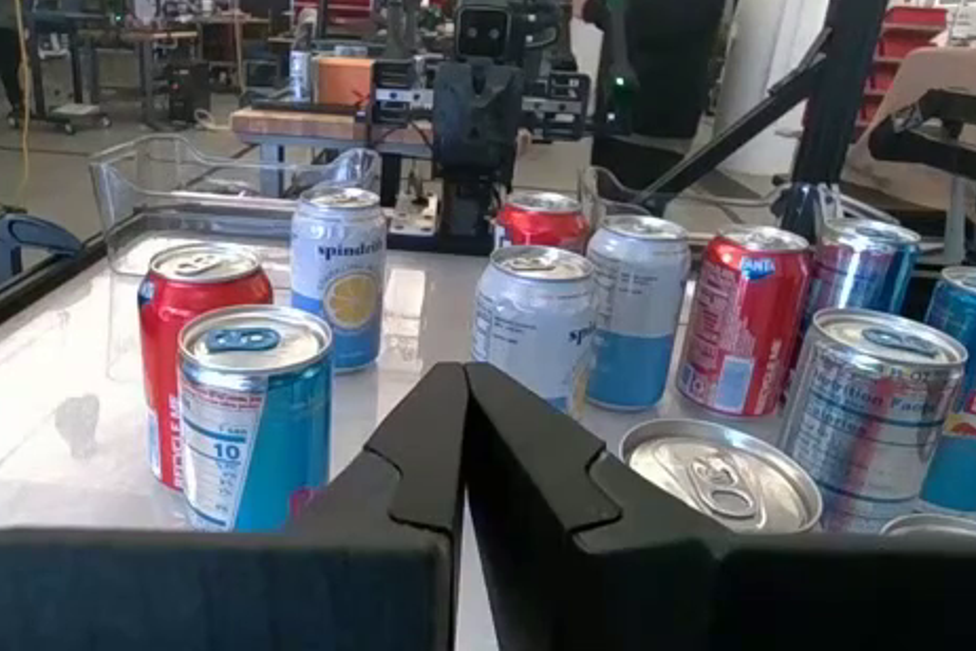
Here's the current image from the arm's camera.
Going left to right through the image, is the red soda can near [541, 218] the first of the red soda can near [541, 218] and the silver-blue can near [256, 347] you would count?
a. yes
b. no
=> b. no
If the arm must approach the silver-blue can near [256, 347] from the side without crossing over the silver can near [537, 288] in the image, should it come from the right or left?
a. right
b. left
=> b. left
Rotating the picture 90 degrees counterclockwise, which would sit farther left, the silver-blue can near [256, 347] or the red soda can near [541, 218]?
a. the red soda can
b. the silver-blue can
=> a. the red soda can
